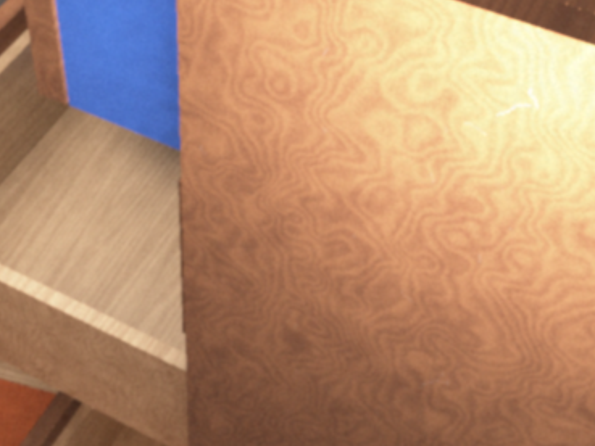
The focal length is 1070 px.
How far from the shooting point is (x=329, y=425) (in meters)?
0.426

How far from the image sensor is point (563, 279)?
12.05 inches

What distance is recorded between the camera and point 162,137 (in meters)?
0.374

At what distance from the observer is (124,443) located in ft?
2.658

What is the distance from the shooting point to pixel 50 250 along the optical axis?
62.8 cm

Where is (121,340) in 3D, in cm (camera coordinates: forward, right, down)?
(50.0, -8.2, 5.5)

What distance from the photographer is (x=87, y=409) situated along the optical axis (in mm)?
735

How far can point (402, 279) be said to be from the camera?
0.339 m

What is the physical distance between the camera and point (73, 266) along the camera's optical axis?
62.2 centimetres

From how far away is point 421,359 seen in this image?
365mm
